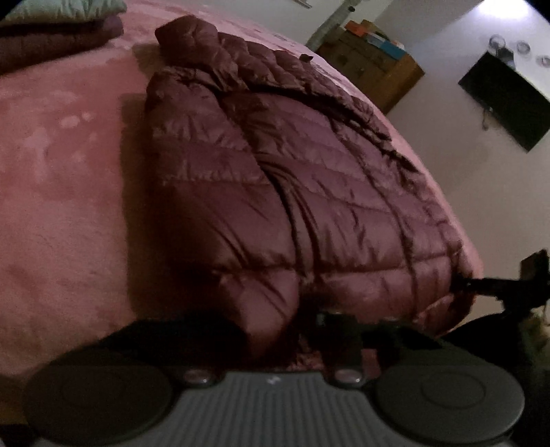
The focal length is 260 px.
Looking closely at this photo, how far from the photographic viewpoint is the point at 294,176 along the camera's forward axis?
18.5cm

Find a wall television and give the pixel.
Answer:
[505, 100]

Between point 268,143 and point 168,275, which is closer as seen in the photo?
point 168,275

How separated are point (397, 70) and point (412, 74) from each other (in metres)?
0.155

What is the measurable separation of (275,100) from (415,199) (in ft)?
0.809

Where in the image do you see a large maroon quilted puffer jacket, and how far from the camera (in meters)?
(292, 179), 0.181 meters

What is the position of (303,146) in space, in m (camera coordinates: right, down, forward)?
(0.027, -0.085, 0.224)

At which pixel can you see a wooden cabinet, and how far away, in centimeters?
[374,65], 148.3 centimeters

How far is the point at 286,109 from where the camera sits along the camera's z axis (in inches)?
10.69

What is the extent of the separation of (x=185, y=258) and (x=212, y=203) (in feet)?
0.103

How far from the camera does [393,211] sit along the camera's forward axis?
0.261m

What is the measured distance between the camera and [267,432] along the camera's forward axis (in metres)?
0.044

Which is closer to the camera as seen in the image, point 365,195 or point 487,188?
point 365,195

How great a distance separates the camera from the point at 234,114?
0.783 ft

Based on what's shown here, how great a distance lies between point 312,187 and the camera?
0.620 feet

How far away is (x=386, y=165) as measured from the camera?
0.377m

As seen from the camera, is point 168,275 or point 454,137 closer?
point 168,275

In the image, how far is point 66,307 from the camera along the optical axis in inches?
3.47

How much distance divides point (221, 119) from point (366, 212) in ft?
0.491

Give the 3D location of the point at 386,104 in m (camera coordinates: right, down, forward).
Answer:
(0.857, -1.021, 1.616)
